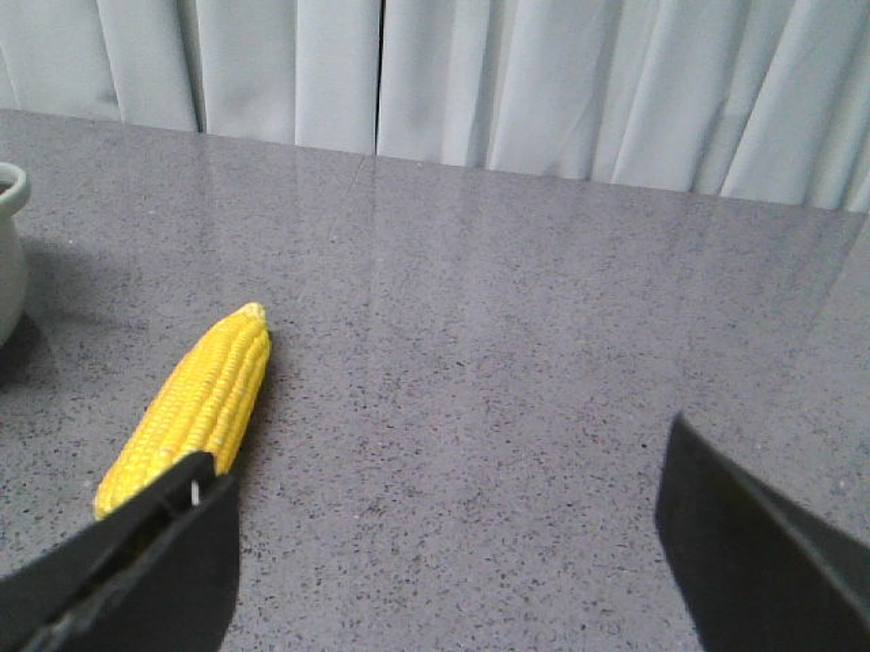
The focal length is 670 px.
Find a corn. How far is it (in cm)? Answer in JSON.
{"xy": [200, 410], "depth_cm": 33.0}
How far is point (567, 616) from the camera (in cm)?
31.0
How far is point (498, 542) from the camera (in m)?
0.339
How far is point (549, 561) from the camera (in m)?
0.334
